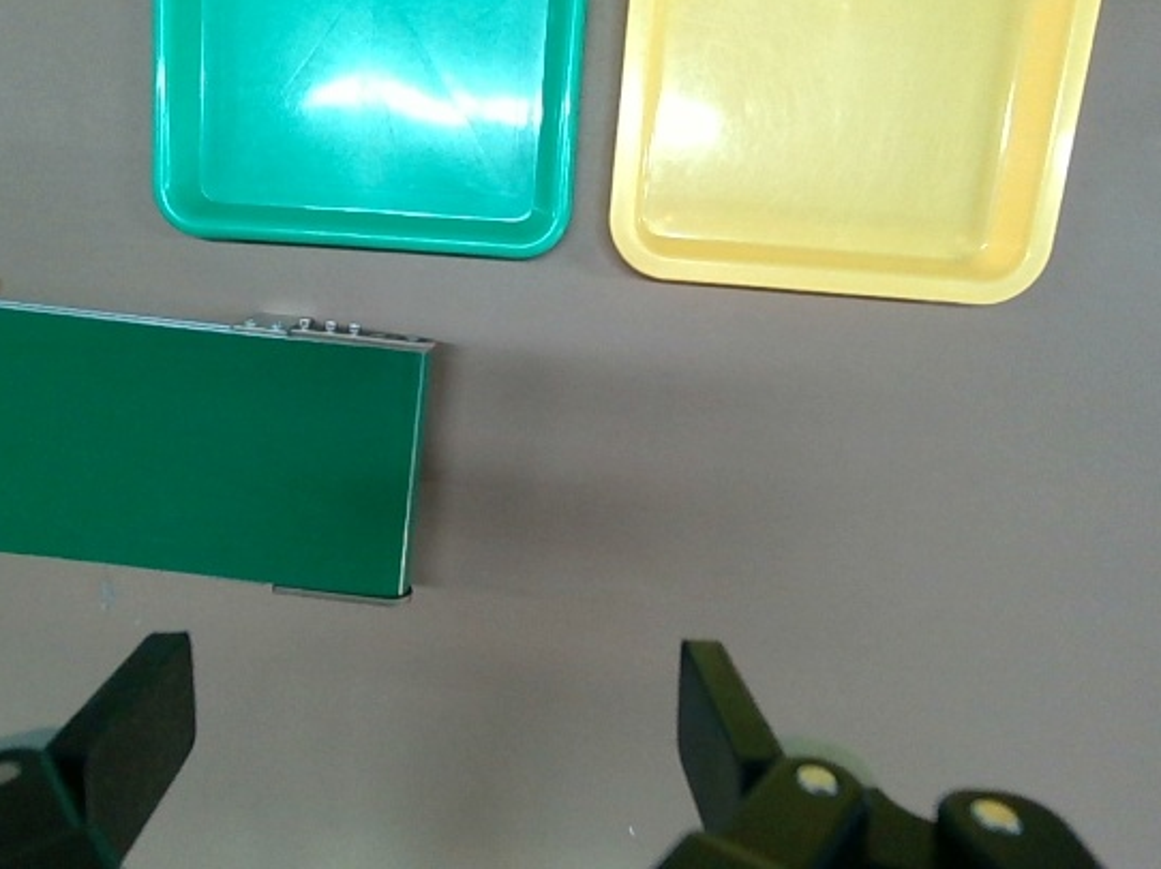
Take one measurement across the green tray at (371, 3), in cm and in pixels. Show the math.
Real size ≈ 25.1 cm
Edge pixels: (155, 49), (581, 49)
Apparent size = 581 - 155 = 426 px
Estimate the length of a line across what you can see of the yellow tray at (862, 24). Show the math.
Real size ≈ 26.4 cm
Edge pixels: (628, 36), (1083, 77)
Apparent size = √((1083 - 628)² + (77 - 36)²) = 457 px
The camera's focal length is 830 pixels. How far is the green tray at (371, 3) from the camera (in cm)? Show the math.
Distance = focal length · real size / apparent size = 830 · 25.1 / 426 = 48.9 cm
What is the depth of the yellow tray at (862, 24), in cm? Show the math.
Distance = focal length · real size / apparent size = 830 · 26.4 / 457 = 47.9 cm
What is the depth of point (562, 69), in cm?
48.9
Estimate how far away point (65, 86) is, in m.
0.515
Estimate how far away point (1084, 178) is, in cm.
50.5
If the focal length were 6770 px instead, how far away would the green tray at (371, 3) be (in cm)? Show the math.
Distance = focal length · real size / apparent size = 6770 · 25.1 / 426 = 398.9 cm
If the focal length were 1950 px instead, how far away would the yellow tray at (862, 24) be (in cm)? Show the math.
Distance = focal length · real size / apparent size = 1950 · 26.4 / 457 = 112.6 cm
